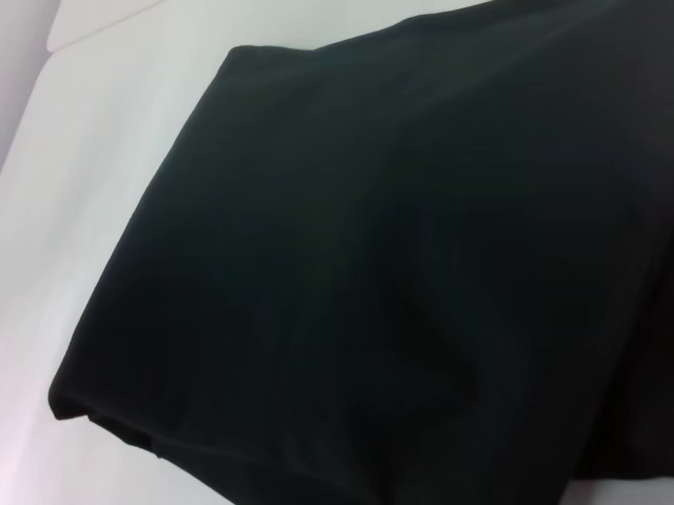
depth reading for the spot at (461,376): 23.0 cm
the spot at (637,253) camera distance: 20.8 cm
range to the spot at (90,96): 58.1 cm
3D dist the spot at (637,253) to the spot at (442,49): 14.1 cm
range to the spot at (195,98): 44.8 cm
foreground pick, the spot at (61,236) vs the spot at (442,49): The spot at (442,49)
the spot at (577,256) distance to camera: 22.0 cm
